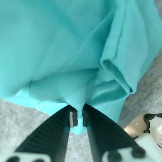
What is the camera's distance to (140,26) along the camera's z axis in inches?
4.43

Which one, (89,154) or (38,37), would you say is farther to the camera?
(89,154)

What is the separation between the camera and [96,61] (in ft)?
0.41

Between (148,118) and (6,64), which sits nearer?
(6,64)

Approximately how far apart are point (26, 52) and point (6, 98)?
0.05m

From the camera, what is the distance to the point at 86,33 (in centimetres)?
11.8

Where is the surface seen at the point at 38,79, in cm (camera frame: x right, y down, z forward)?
(-3.5, -0.1, 13.0)

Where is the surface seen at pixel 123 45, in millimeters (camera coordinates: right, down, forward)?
(32, -27, 114)

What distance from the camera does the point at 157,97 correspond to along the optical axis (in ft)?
0.55

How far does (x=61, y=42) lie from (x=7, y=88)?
57mm

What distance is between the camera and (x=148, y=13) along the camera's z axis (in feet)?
0.36

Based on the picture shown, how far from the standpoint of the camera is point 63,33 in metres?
0.12

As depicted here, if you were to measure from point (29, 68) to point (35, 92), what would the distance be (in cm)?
2.1

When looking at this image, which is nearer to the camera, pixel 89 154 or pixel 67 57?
pixel 67 57

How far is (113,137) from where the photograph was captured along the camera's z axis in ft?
0.29

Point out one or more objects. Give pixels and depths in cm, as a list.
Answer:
- teal shirt (64, 51): 12.2 cm

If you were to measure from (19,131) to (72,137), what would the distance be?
6.0cm

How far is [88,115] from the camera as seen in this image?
117 millimetres
